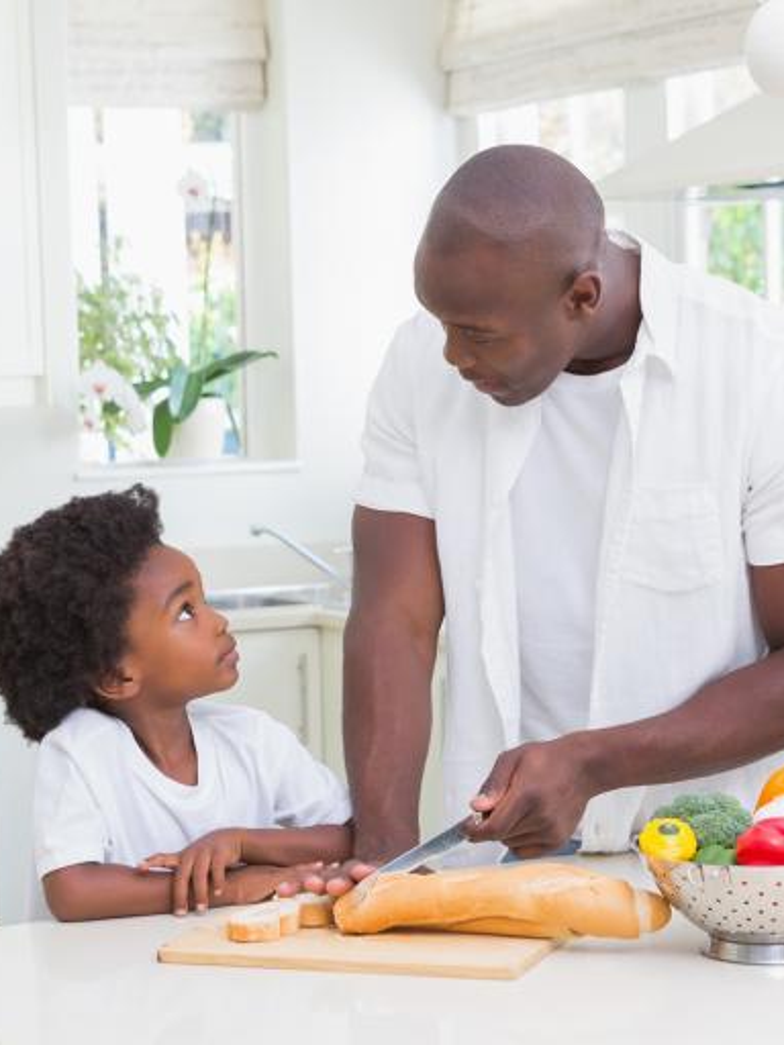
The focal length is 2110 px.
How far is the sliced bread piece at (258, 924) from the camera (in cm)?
167.6
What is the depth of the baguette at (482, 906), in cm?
162.9
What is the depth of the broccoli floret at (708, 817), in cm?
159.5
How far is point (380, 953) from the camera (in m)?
1.623
